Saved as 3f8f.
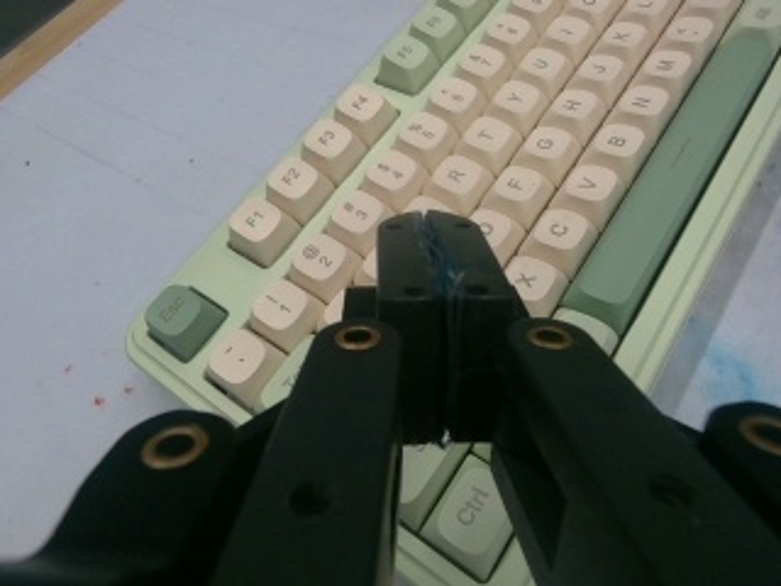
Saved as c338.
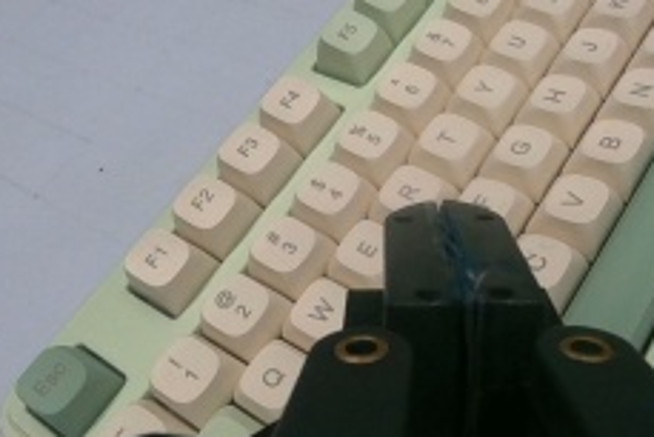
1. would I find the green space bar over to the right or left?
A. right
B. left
A.
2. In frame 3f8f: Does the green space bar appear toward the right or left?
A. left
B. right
B.
